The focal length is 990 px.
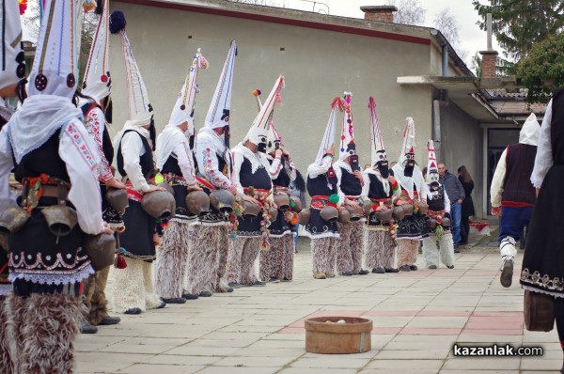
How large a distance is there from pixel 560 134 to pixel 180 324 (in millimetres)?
4728

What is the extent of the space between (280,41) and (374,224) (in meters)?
8.37

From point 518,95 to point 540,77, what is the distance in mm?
10280

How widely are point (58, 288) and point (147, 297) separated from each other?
199 inches

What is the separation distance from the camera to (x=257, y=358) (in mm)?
7773

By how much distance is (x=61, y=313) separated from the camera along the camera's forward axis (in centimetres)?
592

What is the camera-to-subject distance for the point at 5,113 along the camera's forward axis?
258 inches

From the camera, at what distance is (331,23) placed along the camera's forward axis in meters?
23.1

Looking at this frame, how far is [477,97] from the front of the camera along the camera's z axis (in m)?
25.7

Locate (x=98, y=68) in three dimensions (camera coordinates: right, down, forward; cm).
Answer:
(-169, -109, 905)

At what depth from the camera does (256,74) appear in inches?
938

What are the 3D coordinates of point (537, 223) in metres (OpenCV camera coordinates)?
(1.64, 0.23, 6.34)

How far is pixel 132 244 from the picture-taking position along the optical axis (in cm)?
1034

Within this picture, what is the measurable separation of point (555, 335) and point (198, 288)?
5.08 metres

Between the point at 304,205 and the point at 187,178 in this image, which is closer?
the point at 187,178

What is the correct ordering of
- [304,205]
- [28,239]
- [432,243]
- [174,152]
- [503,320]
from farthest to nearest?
[304,205] → [432,243] → [174,152] → [503,320] → [28,239]

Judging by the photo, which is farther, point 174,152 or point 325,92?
point 325,92

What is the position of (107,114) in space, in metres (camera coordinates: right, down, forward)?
(-1.63, -0.68, 9.24)

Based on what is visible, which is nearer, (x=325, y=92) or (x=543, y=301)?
(x=543, y=301)

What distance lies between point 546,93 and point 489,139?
1315 cm

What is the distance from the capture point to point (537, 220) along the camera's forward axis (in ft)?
20.8

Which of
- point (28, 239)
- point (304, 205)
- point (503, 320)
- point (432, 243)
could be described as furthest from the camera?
point (304, 205)

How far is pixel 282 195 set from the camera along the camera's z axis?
1445cm
